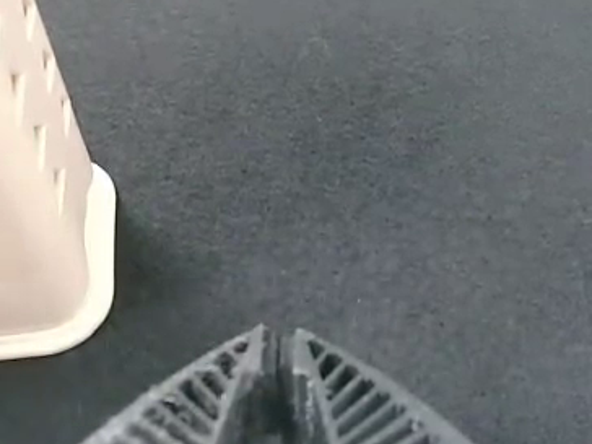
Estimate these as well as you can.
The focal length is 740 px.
Compare point 129,5 with point 88,238: which one is closer to the camera?
Point 88,238
Between point 570,334 and point 387,438, how far is it?
Approx. 121 millimetres
Tell me by how much point 139,4 is farther from the camera than point 500,93.
Approx. 40 millimetres
what depth is point 387,438 at
Approx. 102 millimetres
how far away is point 254,298 from the camera in this shot
Approx. 217 millimetres
depth of point 570,334
Approx. 205 millimetres
How much is the distance from point 139,4 to point 88,238?
Approx. 129 millimetres
